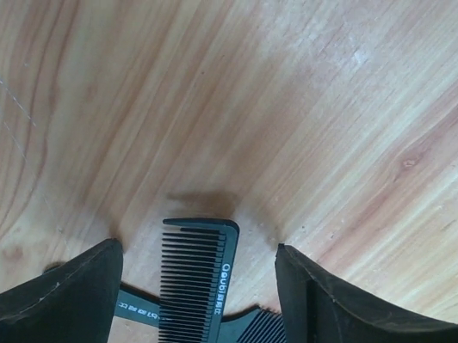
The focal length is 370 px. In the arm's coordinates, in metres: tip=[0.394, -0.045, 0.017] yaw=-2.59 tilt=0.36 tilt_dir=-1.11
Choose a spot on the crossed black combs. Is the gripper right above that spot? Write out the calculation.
Crossed black combs: pixel (195, 292)
Spot straight below the gripper: (197, 247)
Offset right in the picture ≈ -0.002 m
Offset up in the picture ≈ -0.025 m
Picture right, in the arm's axes = (cos(yaw), sin(yaw)) = (cos(-2.59), sin(-2.59)) = (-0.852, -0.524)
Picture up, in the arm's axes = (-sin(yaw), cos(yaw)) = (0.524, -0.852)
Move = offset right × picture right + offset up × picture up = -0.002 × (-0.852, -0.524) + (-0.025) × (0.524, -0.852) = (-0.011, 0.022) m
Target = tip + move = (0.394, -0.045) + (-0.011, 0.022) = (0.383, -0.023) m
Distance to move = √((-0.011)² + 0.022²) = 0.025 m
Lined up (within 0.02 m)? 0.025 ≥ 0.02, so no
